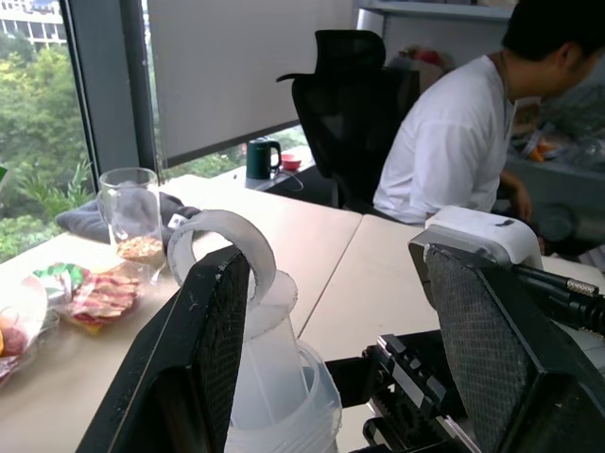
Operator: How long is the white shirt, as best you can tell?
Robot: 39.2 centimetres.
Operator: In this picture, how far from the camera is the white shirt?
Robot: 83.5 centimetres.
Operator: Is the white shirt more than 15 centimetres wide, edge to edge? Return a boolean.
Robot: True
